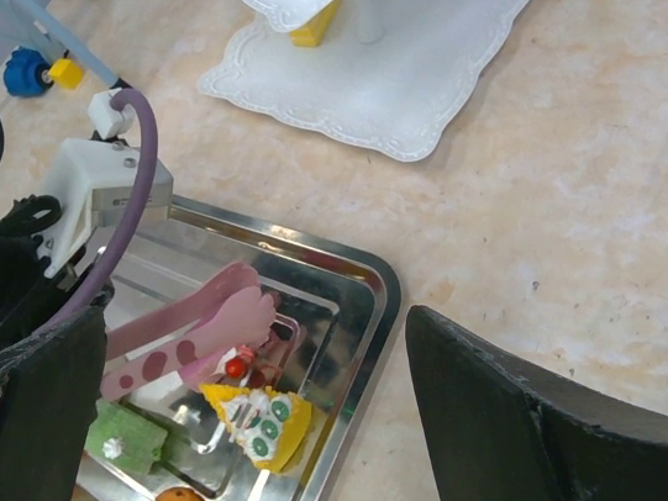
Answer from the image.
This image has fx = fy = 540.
How far away from the viewer does the yellow cake wedge at (258, 420) sit? 31.8cm
Is distance camera to the spot at pixel (342, 290) smaller than 70cm? (yes/no) yes
Find the distance between the spot at pixel (417, 485) and the camera. 32.0cm
What is the distance between the camera and the spot at pixel (395, 426)? 33.8cm
Given 10cm, is the spot at pixel (642, 273) nearer the camera than that? (yes/no) no
How much is the distance from the spot at pixel (642, 273) to the yellow cake wedge at (258, 420)? 24.4cm
